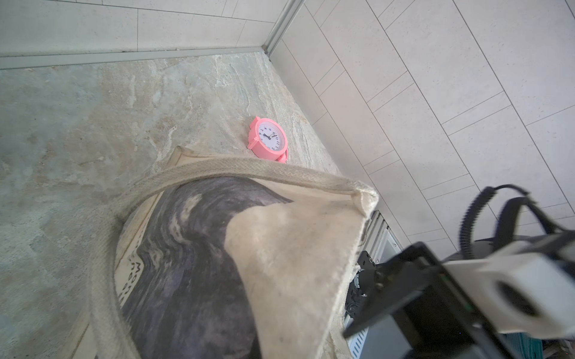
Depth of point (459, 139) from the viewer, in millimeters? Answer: 555 millimeters
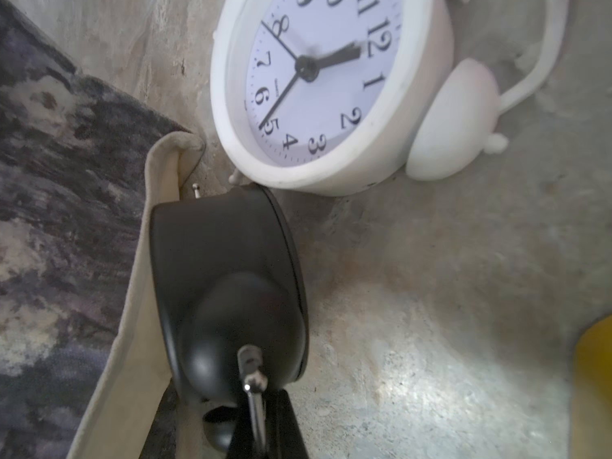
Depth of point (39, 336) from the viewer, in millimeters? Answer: 96 millimeters
